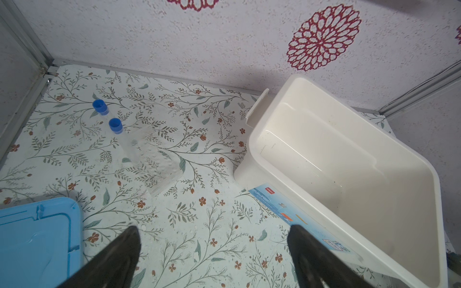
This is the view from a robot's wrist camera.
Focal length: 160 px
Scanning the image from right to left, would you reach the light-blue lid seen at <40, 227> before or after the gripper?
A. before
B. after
B.
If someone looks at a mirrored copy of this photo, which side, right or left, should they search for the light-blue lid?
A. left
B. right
B.
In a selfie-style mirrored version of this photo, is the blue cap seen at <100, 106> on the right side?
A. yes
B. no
A.
